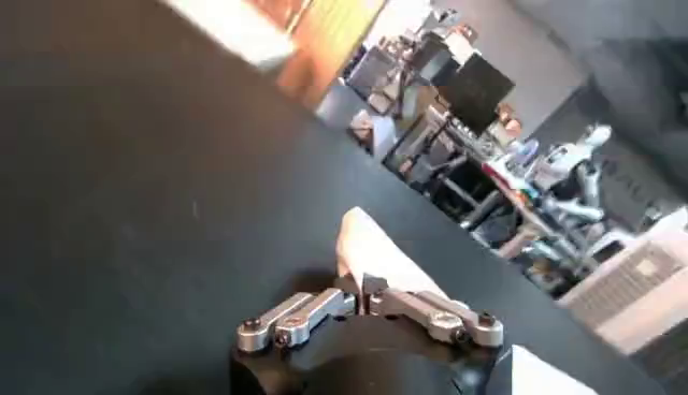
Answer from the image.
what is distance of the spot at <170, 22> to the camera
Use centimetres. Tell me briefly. Maybe 46.8 cm.
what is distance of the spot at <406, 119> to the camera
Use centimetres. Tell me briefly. Maybe 397.2 cm.
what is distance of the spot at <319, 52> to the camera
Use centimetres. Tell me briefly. Maybe 105.2 cm.
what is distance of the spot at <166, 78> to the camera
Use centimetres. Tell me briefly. Maybe 34.4 cm.
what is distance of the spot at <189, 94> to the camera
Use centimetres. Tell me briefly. Maybe 35.2 cm.
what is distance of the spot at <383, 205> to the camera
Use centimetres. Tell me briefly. Maybe 46.3 cm.
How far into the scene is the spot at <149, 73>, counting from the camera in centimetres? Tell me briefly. 33.1 cm from the camera.
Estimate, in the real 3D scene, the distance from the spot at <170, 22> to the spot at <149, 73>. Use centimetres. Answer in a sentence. It's about 18.5 cm.
